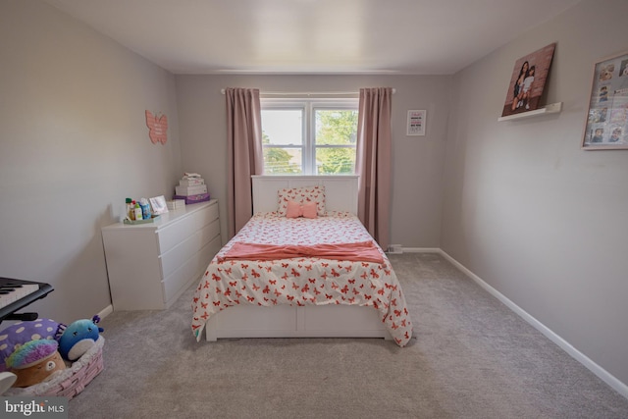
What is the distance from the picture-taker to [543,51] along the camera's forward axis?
6.97 ft

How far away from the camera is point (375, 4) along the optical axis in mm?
1889

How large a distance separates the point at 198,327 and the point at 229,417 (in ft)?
2.26

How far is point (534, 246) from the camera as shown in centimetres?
223

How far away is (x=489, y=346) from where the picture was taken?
1982 mm

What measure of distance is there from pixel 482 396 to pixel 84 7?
3528mm

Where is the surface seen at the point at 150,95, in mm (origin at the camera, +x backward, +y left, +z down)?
(-3023, 1772, -1235)

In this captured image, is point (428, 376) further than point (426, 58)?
No

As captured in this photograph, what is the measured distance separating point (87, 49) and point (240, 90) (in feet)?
5.10

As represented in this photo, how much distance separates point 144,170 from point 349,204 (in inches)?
93.4

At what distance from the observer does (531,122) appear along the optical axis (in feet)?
7.43

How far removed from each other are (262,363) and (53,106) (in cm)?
223

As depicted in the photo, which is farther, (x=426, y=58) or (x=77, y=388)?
(x=426, y=58)

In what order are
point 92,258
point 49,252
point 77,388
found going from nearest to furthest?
point 77,388 → point 49,252 → point 92,258

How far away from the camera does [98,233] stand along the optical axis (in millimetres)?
2287

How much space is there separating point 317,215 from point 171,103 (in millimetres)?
2274

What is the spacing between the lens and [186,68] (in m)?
3.27

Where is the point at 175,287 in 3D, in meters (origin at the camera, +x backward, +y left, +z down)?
(-2.63, 1.31, 0.73)

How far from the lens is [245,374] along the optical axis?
5.69 ft

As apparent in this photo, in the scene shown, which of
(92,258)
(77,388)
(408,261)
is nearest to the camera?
(77,388)

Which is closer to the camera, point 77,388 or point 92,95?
point 77,388

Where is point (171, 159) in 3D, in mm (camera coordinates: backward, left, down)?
(-3469, 1777, -623)

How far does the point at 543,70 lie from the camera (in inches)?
83.2
